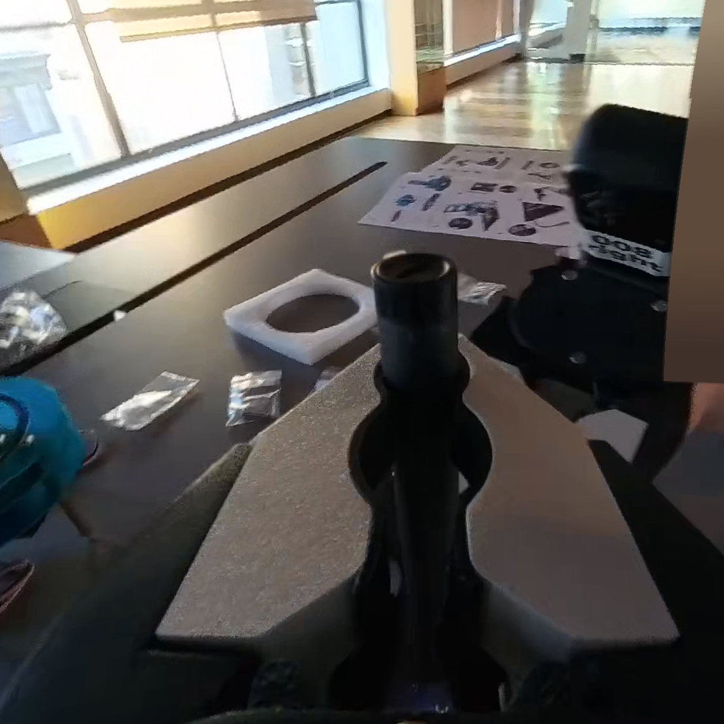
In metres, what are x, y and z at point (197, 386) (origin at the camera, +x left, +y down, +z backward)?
(0.126, 0.021, -0.441)

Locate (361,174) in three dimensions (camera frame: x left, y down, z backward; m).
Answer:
(-0.010, -0.311, -0.902)

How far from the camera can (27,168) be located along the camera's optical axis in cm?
363.2

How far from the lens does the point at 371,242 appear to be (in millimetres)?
652

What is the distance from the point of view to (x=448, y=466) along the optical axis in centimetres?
12.5

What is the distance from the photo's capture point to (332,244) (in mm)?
657

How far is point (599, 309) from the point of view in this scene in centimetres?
21.5

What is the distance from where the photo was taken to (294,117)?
5258mm

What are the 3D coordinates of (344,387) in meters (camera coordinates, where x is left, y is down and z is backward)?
(0.002, 0.006, -0.113)

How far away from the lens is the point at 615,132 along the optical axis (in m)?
0.154

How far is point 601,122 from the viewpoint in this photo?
0.511 feet

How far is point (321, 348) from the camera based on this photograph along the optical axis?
1.479 feet
